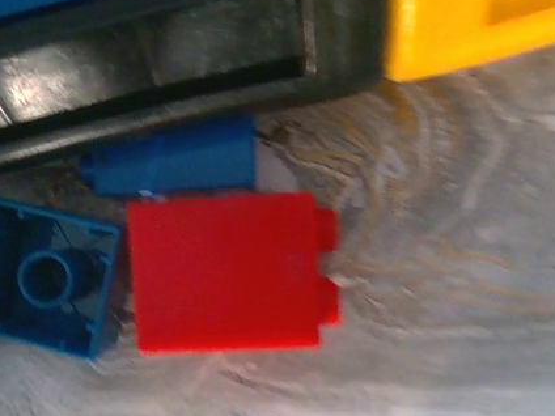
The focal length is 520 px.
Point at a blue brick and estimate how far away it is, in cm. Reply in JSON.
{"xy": [203, 156], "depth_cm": 12.0}
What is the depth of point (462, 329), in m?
0.132
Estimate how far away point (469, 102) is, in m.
0.128
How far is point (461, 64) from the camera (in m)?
0.099
